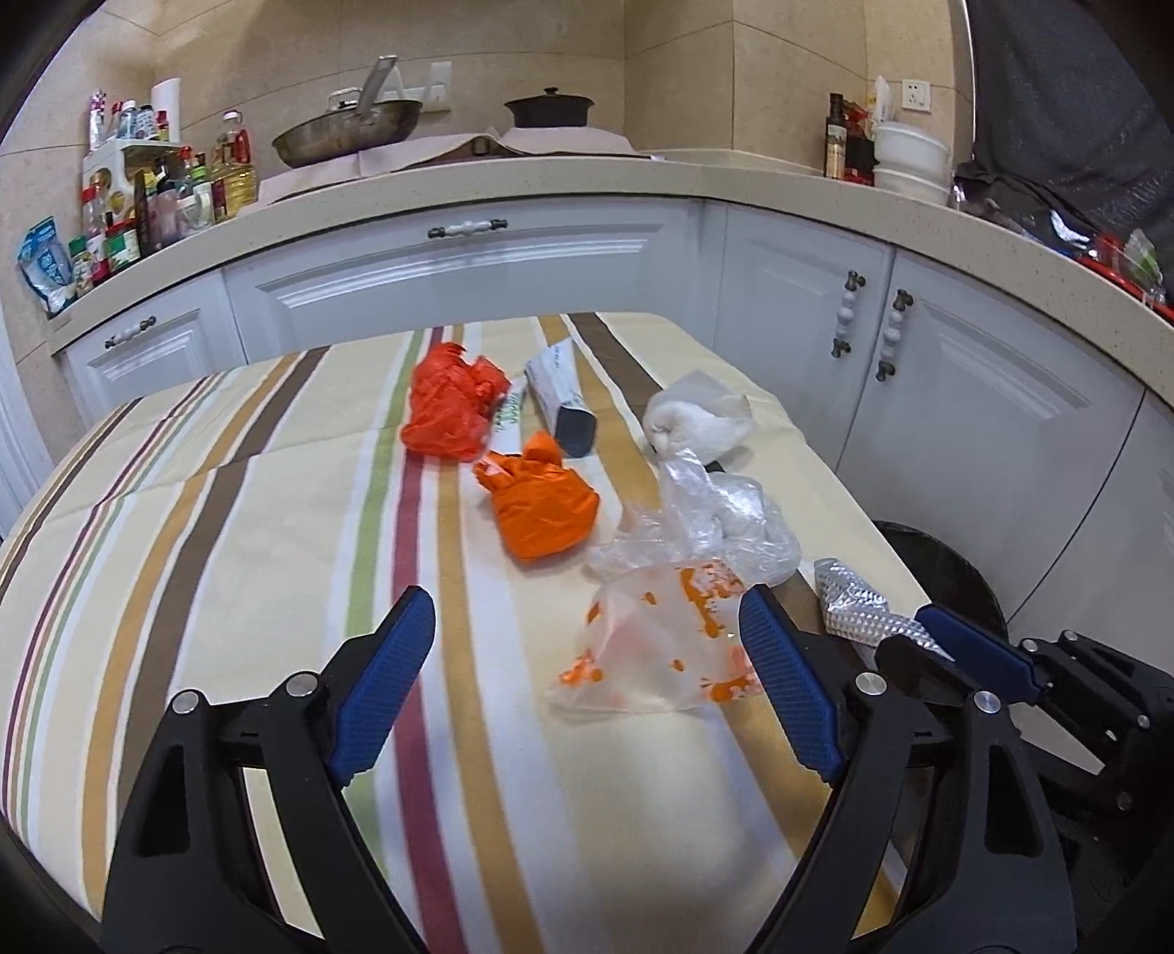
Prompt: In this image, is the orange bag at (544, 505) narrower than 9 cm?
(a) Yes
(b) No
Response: a

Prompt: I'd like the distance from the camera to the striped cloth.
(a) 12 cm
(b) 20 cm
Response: b

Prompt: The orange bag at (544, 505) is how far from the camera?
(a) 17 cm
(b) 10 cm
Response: a

